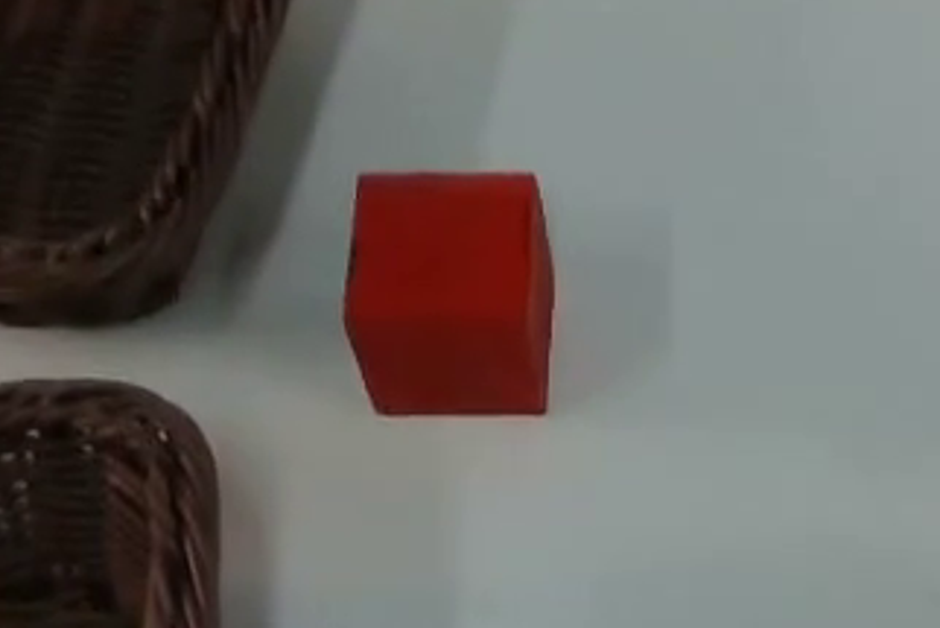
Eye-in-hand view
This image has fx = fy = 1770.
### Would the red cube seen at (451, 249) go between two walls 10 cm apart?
yes

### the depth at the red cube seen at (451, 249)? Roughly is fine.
The depth is 0.47 m.

